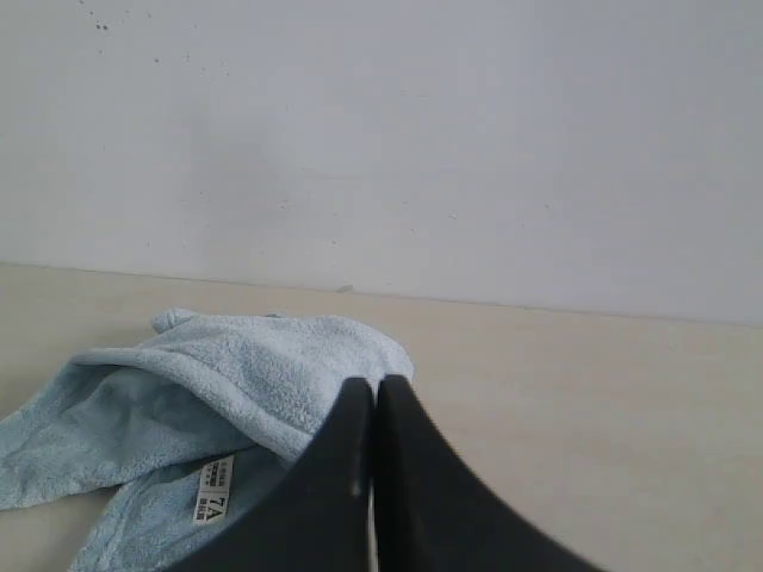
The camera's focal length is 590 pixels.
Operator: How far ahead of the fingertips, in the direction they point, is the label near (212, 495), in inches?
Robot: 8.9 in
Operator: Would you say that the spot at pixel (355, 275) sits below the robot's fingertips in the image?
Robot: No
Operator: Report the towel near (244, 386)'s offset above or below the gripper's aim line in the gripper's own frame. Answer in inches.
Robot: 6.6 in down
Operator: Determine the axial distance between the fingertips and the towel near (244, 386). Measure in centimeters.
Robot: 27.9 cm
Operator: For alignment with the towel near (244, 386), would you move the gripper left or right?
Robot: Left
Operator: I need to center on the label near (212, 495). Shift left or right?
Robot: Left
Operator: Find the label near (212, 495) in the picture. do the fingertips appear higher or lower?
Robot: Higher
